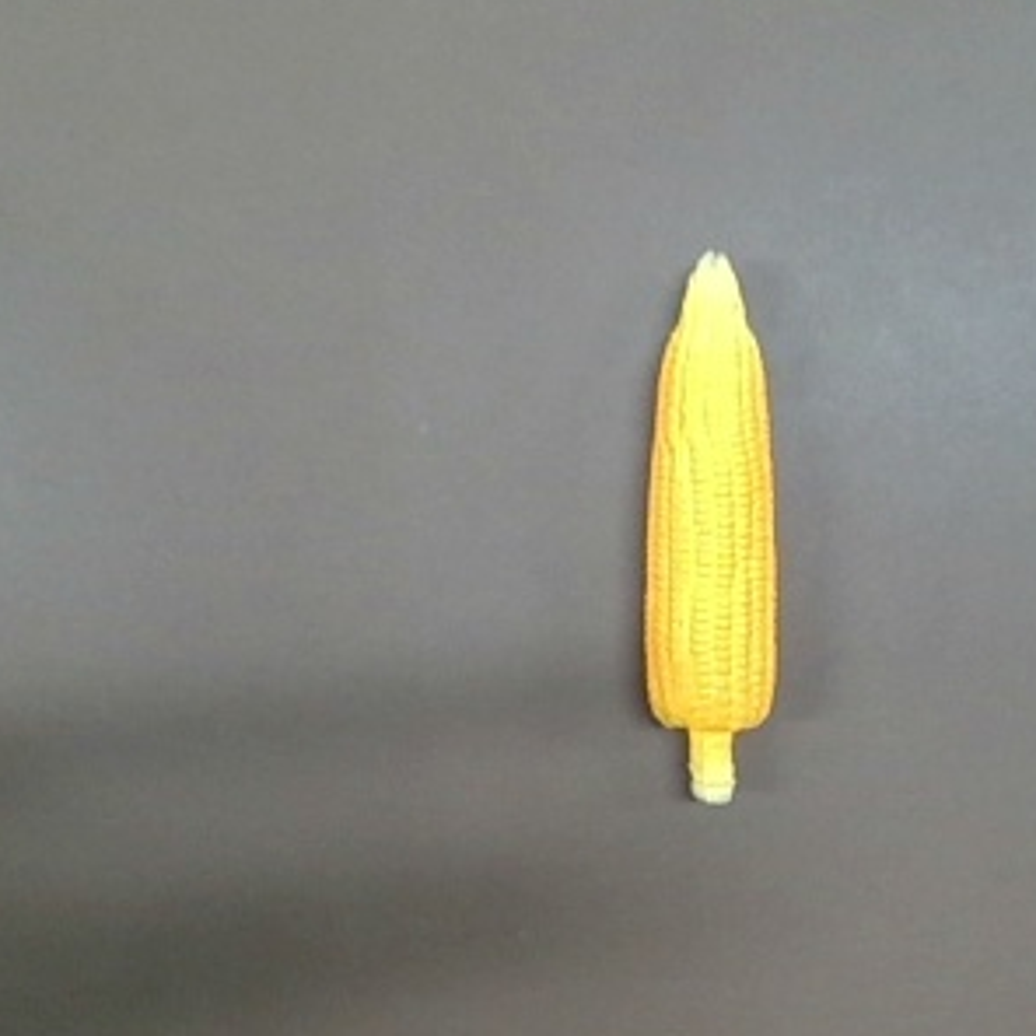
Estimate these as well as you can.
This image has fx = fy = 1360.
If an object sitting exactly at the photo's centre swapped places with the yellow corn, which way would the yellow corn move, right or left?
left
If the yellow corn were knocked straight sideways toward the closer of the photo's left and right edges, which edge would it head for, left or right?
right
